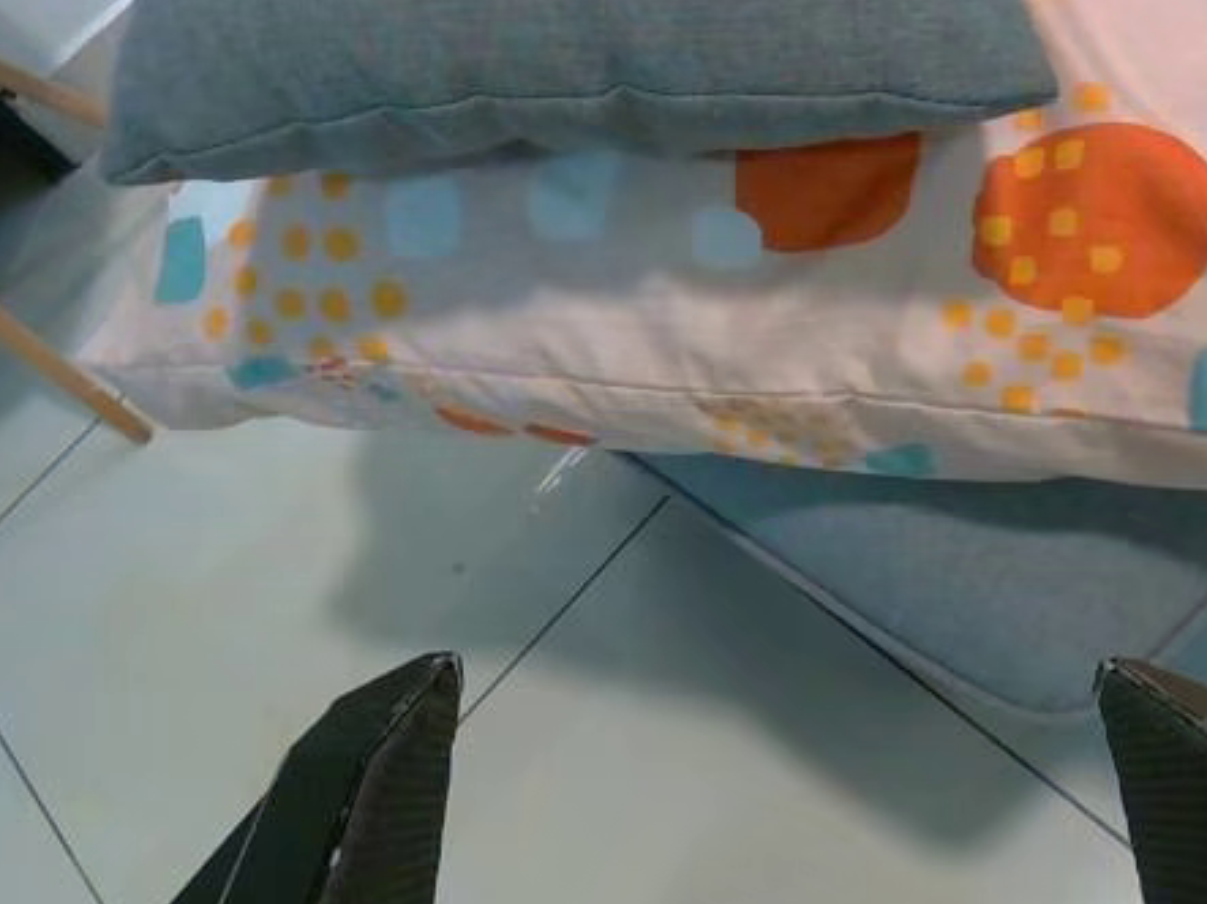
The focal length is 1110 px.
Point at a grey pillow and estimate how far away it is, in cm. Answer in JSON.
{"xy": [573, 31], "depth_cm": 30.5}
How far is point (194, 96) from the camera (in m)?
0.349
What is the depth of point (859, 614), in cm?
45.3
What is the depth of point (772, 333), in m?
0.386
